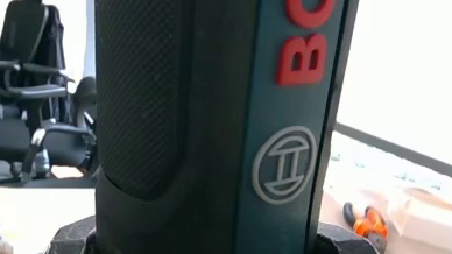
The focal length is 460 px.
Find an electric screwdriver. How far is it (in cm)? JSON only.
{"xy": [227, 0], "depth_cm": 5.4}
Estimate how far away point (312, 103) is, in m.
0.061
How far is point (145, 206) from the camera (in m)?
0.065
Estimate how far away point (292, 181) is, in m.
0.064
